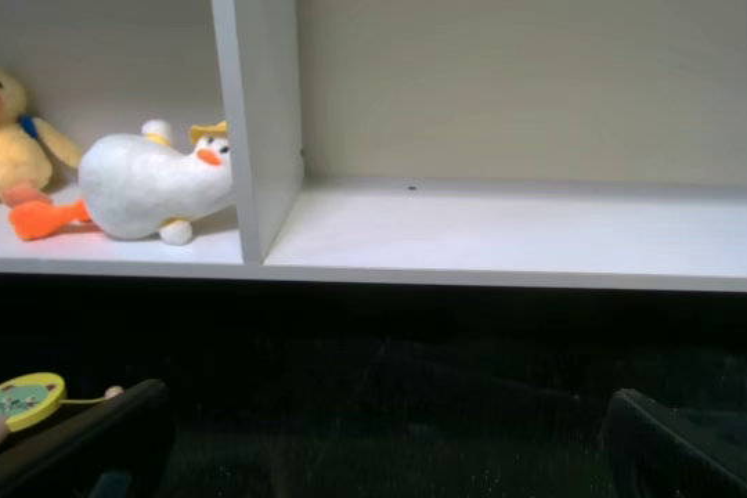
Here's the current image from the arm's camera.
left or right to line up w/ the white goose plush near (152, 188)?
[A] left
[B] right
A
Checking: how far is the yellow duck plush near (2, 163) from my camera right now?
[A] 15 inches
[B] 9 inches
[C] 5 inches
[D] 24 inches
A
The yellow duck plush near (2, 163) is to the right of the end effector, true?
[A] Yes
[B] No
B
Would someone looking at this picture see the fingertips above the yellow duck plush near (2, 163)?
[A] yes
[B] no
B
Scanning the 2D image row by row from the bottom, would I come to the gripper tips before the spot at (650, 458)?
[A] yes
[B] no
B
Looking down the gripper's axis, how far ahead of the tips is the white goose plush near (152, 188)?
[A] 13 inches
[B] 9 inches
B
